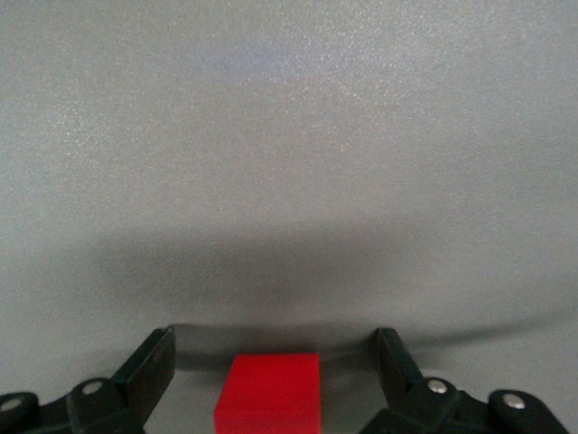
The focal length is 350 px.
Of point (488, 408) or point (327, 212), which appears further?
point (327, 212)

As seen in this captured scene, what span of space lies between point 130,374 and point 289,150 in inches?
3.74

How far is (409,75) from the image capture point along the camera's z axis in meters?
0.12

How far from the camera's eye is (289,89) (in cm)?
12.7

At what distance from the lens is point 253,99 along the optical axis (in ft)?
0.42

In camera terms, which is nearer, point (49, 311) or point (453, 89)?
point (453, 89)

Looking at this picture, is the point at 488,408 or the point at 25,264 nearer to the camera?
the point at 488,408

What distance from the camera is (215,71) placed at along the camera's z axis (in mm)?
127

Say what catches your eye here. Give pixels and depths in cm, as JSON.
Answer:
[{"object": "red cube", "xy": [269, 391], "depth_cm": 12.0}]

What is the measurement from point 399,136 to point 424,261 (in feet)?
0.16

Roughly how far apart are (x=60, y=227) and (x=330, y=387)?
12.8 cm

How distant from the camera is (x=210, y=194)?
13.4 centimetres

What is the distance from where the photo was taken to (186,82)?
128 mm

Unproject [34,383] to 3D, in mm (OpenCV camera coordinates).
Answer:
(-112, 72, 151)

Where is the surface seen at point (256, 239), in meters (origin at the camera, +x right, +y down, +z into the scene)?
(-0.013, 0.008, 0.136)

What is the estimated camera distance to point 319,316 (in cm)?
14.0

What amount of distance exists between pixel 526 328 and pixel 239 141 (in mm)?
134

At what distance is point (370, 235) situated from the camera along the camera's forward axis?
0.13 metres
